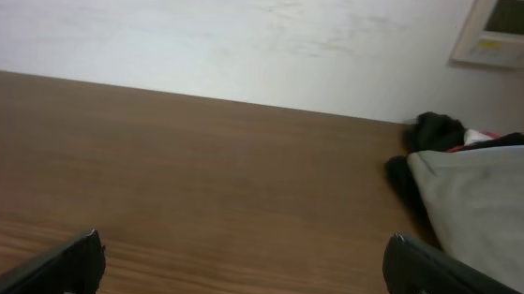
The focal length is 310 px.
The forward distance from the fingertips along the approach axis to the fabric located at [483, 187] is 244 millimeters.
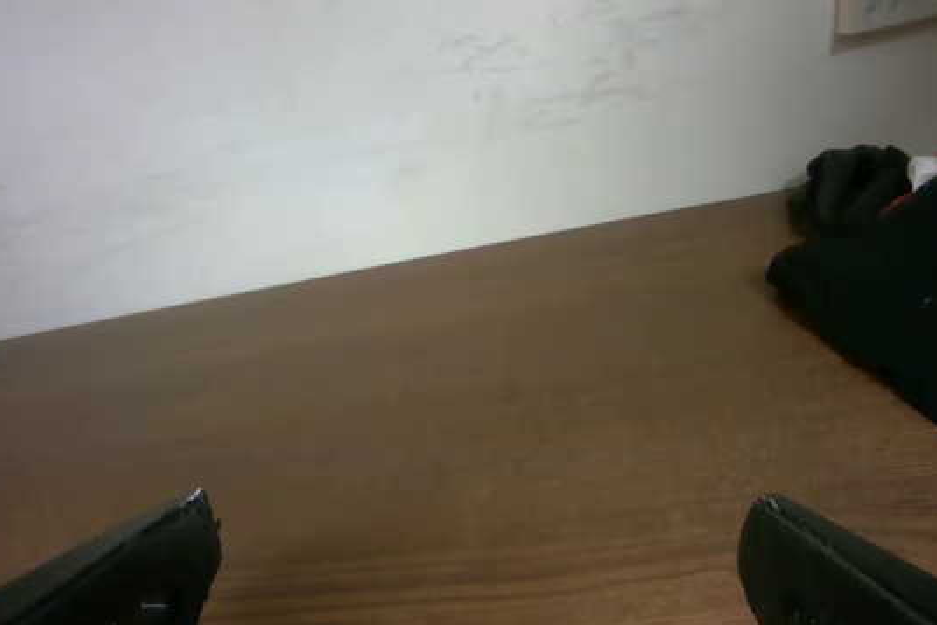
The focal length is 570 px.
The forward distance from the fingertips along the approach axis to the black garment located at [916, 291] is 262 millimeters.
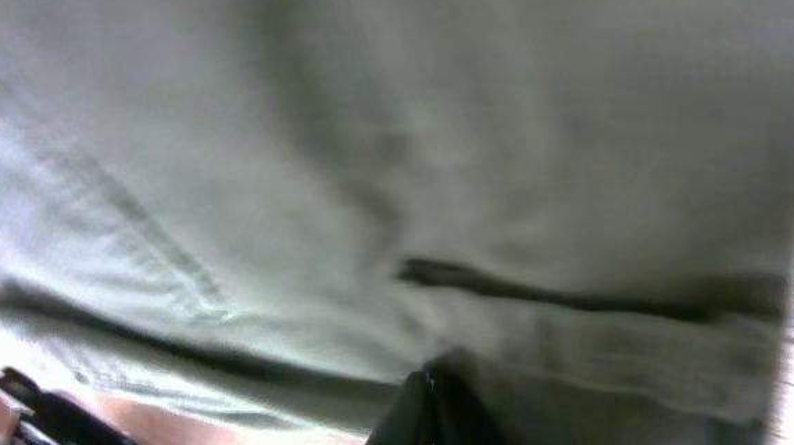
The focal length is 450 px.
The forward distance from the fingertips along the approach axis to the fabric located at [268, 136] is 31 millimeters.
